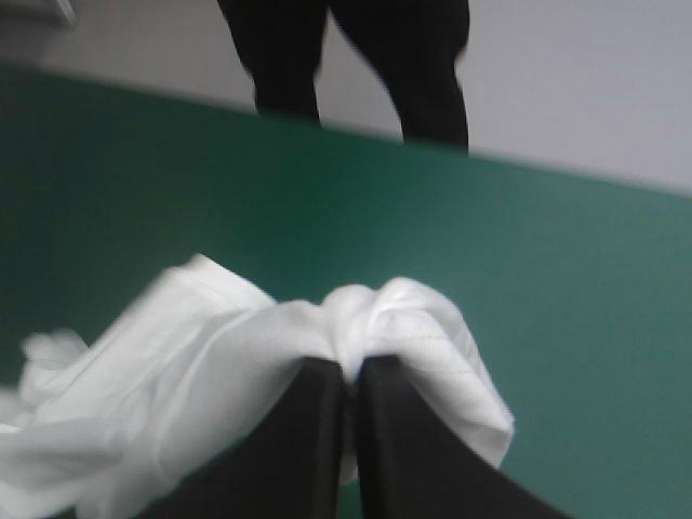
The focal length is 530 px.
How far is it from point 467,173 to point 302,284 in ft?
0.72

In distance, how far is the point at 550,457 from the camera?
444mm

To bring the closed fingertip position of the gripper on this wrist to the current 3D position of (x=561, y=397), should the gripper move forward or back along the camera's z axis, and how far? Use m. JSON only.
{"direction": "forward", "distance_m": 0.344}

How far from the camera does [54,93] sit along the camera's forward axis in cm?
69.7

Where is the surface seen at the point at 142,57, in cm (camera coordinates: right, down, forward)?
(-69.0, -60.1, 183.3)

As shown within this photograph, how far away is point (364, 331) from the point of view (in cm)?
11.2

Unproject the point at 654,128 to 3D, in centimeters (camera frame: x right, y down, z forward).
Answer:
(80.9, -27.8, 141.0)

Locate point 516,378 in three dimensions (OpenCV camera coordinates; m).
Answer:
(0.152, 0.129, 0.477)

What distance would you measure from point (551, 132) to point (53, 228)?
1.24 m

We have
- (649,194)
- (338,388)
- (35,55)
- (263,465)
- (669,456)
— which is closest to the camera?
(263,465)

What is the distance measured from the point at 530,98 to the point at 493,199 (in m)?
1.04

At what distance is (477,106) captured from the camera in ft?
4.89

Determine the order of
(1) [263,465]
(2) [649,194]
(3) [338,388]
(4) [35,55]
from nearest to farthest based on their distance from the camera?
(1) [263,465] < (3) [338,388] < (2) [649,194] < (4) [35,55]

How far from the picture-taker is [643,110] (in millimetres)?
1440

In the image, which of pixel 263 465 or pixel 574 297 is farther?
pixel 574 297

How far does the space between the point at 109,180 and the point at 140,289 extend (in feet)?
0.50

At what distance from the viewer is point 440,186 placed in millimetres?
586

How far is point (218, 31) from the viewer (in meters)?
1.87

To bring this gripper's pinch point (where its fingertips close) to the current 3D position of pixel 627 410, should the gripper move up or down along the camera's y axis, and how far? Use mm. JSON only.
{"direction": "down", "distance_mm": 117}

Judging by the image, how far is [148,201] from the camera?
603mm

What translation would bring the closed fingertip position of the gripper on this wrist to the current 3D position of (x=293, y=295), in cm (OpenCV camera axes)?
(-5.3, 2.9, 41.1)

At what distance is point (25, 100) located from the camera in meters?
0.69

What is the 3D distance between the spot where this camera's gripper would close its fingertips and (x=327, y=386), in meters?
0.03

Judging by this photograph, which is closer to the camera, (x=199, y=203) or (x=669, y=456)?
(x=669, y=456)

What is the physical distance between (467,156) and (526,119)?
3.123ft

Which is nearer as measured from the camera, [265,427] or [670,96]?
[265,427]

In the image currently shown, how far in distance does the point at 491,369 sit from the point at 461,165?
228 millimetres
